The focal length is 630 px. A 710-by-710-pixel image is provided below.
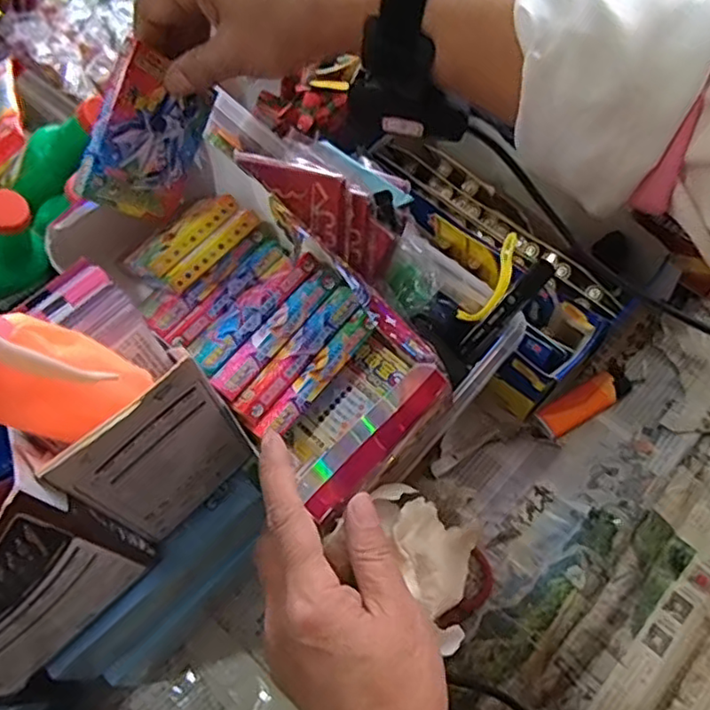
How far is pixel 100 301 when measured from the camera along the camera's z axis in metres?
0.308

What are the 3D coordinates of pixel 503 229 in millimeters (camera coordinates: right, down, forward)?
(123, -104, 525)

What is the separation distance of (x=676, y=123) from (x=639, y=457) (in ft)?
0.984

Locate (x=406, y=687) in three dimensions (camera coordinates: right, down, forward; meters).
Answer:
(0.021, 0.134, 0.256)

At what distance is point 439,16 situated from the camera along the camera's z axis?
0.294 m

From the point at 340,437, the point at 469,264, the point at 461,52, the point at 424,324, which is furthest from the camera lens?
the point at 469,264

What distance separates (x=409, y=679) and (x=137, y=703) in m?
0.265

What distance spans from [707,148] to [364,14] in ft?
0.546

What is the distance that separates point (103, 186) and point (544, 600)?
395mm

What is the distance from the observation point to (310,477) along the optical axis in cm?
30.0

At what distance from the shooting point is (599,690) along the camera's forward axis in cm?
43.6

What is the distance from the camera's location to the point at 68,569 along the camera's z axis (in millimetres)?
276

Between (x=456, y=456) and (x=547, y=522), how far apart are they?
3.20 inches

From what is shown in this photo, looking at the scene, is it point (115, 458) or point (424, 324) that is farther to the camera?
point (424, 324)

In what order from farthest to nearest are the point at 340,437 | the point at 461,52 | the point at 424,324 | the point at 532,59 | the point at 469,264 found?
the point at 469,264
the point at 424,324
the point at 340,437
the point at 461,52
the point at 532,59

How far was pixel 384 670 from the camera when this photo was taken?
0.255 meters

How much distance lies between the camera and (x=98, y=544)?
29.0 centimetres

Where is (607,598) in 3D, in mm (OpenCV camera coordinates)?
(180, 173, 451)

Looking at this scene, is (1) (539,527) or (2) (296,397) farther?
(1) (539,527)

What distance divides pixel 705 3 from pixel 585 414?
1.039 feet

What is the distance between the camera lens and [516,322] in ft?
1.378

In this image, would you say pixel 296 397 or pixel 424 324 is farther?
pixel 424 324

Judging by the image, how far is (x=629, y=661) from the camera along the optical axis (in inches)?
17.39
